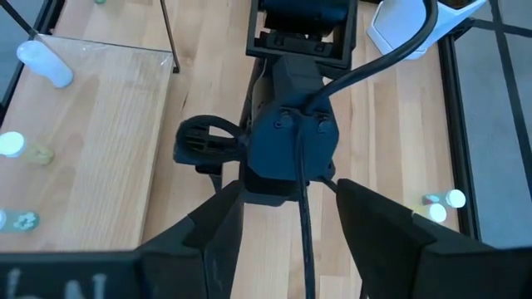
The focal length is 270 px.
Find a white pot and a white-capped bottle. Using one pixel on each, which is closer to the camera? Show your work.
White pot: at (400, 13), depth ≈ 44.7 cm
White-capped bottle: at (36, 55), depth ≈ 32.3 cm
Depths: 32.3 < 44.7
Answer: white-capped bottle
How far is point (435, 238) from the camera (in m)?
0.062
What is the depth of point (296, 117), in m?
0.164
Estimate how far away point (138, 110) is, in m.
0.383
